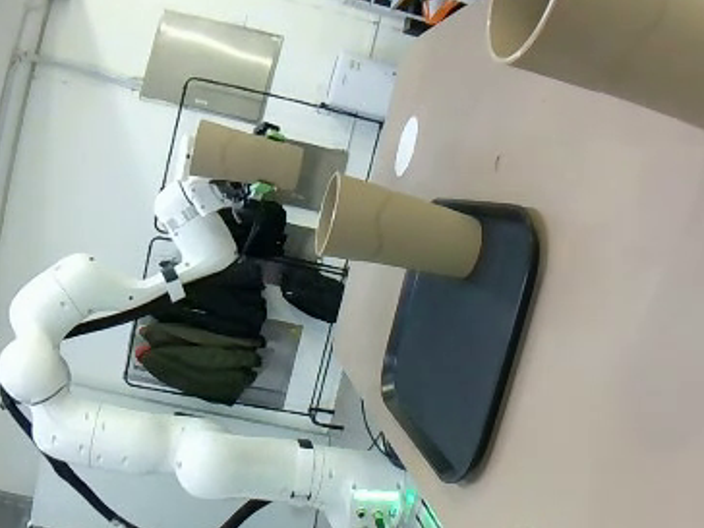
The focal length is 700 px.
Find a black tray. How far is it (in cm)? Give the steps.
Pixel: (457, 329)
Endpoints: (420, 451), (495, 203)
Size in pixels = sqrt((495 - 420)**2 + (451 - 203)**2) = 259 px
Actual size ~ 26.7 cm
Distance from the camera = focal length * actual size / size in pixels = 700 * 26.7 / 259 = 72.2 cm
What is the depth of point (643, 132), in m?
0.439
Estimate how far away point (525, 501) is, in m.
0.518
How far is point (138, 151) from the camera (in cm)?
414.8
